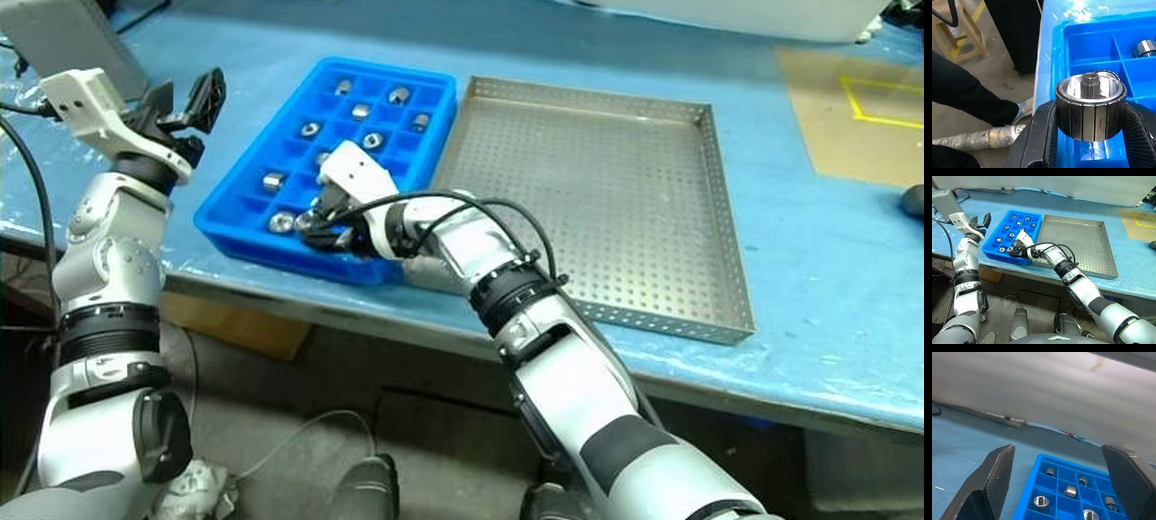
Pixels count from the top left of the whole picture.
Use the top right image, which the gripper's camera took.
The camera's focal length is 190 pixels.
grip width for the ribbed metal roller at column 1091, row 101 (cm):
3
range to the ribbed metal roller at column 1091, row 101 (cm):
8
